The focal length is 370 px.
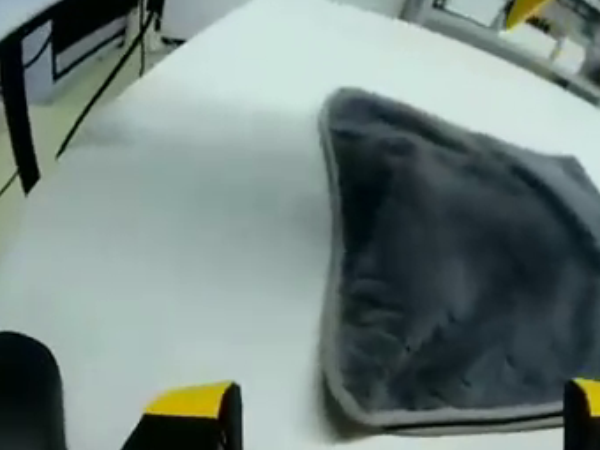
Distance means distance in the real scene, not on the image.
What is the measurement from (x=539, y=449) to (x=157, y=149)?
0.31 m

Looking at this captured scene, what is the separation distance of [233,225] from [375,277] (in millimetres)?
90

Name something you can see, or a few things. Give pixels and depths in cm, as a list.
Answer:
- gray towel [491, 269]: 22.1 cm
- white table [165, 225]: 21.7 cm

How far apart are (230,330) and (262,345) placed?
0.02 metres

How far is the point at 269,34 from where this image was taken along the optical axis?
529mm

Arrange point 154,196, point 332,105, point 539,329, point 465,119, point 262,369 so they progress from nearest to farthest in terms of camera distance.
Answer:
point 262,369, point 539,329, point 154,196, point 332,105, point 465,119

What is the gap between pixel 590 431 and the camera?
0.06 m

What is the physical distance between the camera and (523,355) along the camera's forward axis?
0.576ft

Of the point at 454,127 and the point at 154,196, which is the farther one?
the point at 454,127

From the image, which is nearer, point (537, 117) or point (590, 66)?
point (537, 117)

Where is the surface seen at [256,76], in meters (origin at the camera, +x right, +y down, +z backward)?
(-0.055, -0.163, -0.397)

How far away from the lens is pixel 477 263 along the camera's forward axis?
22.3 cm

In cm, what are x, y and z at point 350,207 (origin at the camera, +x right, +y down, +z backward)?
(3.3, -1.2, -24.6)

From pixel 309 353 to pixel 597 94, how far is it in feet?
9.29

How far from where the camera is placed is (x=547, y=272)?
226 millimetres

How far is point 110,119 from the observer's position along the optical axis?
11.24 inches

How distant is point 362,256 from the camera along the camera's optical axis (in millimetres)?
213

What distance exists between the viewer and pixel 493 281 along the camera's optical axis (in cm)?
21.3
